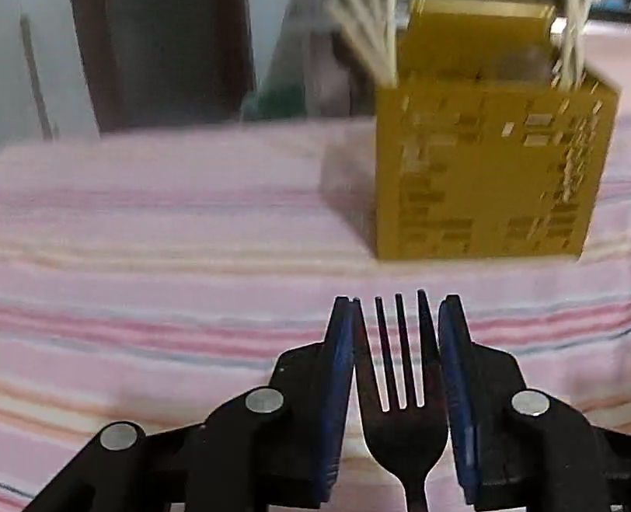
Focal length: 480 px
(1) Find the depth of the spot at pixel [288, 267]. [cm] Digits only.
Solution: 34.3
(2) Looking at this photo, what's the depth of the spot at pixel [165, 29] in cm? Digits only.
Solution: 149.7
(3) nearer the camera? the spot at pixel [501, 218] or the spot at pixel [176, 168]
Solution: spot at pixel [501, 218]
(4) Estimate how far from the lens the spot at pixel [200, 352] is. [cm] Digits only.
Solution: 29.0
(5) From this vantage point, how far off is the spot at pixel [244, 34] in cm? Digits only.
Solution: 149.9
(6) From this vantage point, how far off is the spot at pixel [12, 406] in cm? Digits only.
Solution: 25.6
